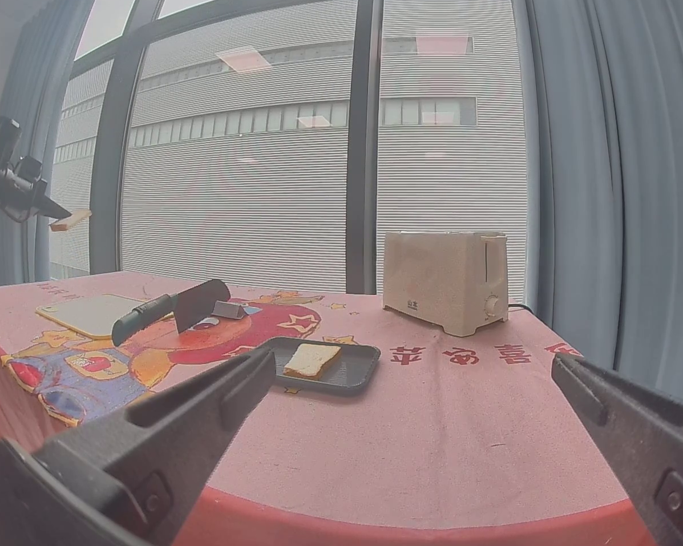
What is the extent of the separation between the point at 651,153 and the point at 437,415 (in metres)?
1.05

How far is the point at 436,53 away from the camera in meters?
0.88

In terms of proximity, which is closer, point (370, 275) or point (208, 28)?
point (370, 275)

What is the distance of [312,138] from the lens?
1.10 metres

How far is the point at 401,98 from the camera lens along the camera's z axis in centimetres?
94.9

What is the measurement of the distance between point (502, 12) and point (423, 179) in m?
0.78

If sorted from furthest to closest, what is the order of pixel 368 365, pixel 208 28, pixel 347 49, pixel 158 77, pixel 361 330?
pixel 158 77
pixel 208 28
pixel 347 49
pixel 361 330
pixel 368 365

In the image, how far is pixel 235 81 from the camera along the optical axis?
3.858 feet

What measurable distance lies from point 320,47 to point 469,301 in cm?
117.9

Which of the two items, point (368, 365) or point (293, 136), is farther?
point (293, 136)

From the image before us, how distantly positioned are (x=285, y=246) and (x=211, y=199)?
1.387 ft

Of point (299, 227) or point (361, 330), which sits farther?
point (299, 227)

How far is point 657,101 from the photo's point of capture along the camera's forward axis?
0.52 meters

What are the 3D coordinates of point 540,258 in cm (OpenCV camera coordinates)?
(56.7, -2.4, 74.2)

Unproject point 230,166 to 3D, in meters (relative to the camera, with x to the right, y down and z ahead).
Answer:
(-0.492, -0.435, 1.235)

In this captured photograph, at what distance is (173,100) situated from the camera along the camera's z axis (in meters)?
1.31

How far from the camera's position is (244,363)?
0.10 meters

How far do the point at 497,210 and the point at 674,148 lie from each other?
686 mm

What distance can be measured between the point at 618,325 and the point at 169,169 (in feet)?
6.42

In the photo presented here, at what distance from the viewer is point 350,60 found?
99.9 centimetres

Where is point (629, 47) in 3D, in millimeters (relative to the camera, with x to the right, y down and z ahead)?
(949, -736, 507)

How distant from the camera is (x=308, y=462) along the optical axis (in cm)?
21.6

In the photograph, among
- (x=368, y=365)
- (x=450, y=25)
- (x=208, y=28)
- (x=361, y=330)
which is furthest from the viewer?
(x=208, y=28)
